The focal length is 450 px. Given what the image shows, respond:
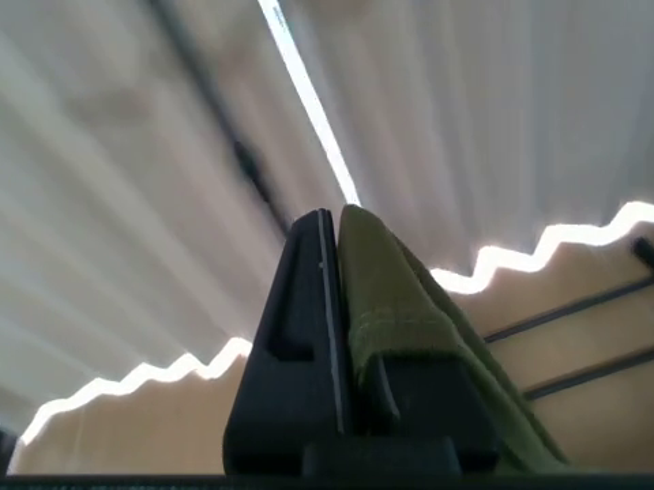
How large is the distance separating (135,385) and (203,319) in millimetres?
392

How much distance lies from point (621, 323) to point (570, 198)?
0.31 meters

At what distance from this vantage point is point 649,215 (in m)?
1.17

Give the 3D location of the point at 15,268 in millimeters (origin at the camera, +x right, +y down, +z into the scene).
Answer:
(-721, 55, 978)

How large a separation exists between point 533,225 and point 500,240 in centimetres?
8.4

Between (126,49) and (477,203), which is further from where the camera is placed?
(477,203)

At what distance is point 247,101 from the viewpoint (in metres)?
0.80

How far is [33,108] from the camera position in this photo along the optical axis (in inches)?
28.90

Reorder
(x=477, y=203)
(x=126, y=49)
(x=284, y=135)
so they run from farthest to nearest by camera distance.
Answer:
(x=477, y=203) → (x=284, y=135) → (x=126, y=49)

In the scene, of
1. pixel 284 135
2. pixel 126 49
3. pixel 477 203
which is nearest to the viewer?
pixel 126 49

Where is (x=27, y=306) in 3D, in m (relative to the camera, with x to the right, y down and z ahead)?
(-0.760, 0.158, 1.076)

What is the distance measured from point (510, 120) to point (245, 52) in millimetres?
538

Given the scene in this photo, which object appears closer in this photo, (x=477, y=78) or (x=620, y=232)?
(x=477, y=78)

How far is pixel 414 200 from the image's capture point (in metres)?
1.02

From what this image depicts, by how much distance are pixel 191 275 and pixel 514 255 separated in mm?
844

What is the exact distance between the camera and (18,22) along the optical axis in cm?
63.2

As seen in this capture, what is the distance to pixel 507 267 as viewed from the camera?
122.5 centimetres

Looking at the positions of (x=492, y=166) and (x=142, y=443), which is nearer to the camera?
(x=492, y=166)

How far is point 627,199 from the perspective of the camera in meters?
1.14

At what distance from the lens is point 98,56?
27.30 inches

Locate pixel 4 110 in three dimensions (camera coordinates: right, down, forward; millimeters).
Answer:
(-559, -233, 731)

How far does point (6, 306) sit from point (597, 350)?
4.677 ft

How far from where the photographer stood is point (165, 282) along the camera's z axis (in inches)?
43.28
